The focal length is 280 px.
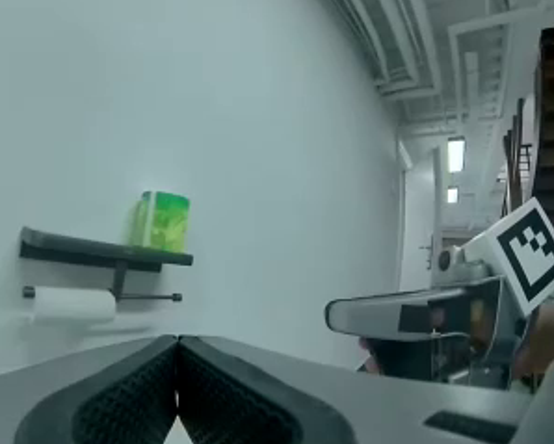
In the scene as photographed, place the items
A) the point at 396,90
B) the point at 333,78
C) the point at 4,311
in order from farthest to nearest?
the point at 396,90 → the point at 333,78 → the point at 4,311

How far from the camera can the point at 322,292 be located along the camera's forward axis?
131.4 centimetres

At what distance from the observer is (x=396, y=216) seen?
2916 millimetres

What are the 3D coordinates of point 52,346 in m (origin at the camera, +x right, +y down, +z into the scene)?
(-0.363, 0.231, 0.358)

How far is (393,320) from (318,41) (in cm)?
150.1

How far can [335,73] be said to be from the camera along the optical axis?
1495mm

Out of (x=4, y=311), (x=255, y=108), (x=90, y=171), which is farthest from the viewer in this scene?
(x=255, y=108)

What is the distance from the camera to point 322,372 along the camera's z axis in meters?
0.084

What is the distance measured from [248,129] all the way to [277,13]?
606mm

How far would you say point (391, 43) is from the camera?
2.009 meters

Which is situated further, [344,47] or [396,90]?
[396,90]

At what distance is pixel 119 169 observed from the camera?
1.519 ft

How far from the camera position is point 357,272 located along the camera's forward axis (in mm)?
1770

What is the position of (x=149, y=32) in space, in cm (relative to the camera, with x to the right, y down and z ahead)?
(-25.7, -43.2, 50.0)

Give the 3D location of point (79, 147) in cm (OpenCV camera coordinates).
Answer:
(-33.5, -13.0, 38.9)

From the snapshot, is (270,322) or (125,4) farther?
(270,322)

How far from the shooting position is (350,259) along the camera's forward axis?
1636 mm

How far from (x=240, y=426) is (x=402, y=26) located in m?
2.293

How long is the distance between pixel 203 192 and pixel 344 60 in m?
1.516

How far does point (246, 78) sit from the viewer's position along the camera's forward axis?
80.1cm

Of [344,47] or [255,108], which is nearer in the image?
[255,108]

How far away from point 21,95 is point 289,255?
914 mm

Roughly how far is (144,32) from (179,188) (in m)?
0.370
